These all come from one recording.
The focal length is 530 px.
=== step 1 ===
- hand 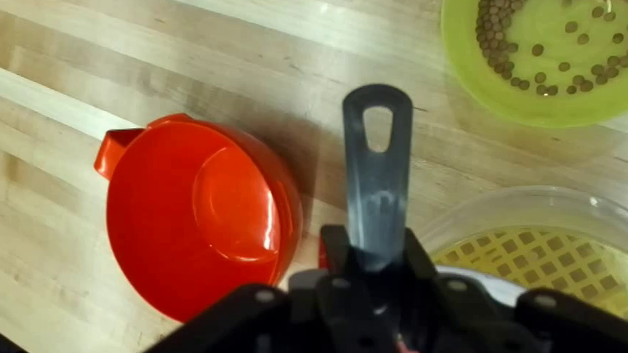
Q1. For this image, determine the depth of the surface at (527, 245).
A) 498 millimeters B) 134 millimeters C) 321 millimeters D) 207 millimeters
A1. C)

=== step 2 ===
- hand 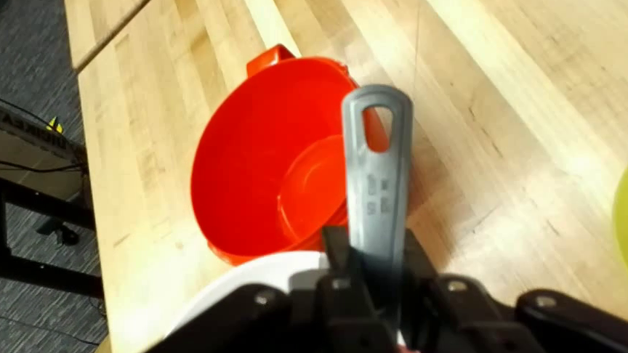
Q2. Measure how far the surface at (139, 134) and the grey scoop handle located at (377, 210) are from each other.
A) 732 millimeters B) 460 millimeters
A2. B)

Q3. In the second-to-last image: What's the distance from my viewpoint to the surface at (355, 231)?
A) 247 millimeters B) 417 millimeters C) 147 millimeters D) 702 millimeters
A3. C)

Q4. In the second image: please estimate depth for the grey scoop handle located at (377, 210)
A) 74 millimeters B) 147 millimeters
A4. B)

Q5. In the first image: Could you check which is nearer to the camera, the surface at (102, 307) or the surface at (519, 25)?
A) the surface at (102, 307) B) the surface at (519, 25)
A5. B)

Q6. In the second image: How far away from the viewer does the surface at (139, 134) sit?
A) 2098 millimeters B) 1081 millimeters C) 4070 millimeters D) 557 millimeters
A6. D)

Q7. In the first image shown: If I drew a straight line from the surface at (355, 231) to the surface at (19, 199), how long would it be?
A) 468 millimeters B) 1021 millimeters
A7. A)

